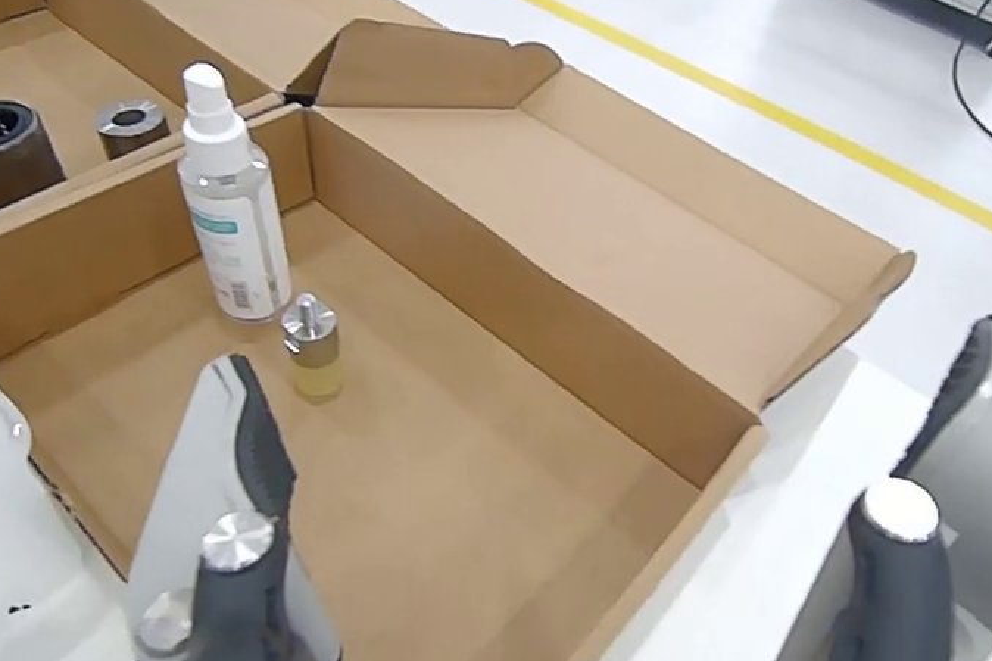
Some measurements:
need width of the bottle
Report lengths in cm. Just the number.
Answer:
4.0
